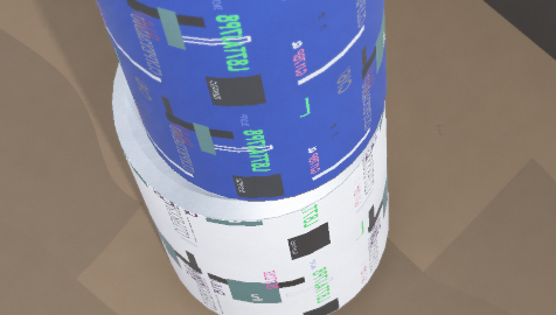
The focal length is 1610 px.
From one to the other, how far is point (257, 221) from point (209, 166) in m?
0.03

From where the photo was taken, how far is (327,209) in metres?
0.43

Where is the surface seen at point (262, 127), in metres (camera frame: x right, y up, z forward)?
(-0.004, 0.007, 0.370)

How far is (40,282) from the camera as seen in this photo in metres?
0.53

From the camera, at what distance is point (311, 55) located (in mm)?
345

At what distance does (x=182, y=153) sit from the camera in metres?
0.40

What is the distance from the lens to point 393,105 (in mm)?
547

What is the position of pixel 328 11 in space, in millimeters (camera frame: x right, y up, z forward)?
(11, 30, 333)

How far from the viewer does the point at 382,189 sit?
474 millimetres

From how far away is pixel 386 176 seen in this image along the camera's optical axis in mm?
479

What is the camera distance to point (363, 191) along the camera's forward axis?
44.7 cm

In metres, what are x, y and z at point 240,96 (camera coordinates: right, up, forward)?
(-0.008, 0.013, 0.353)

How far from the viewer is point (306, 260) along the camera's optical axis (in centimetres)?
46.0

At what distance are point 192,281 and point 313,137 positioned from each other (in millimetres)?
129
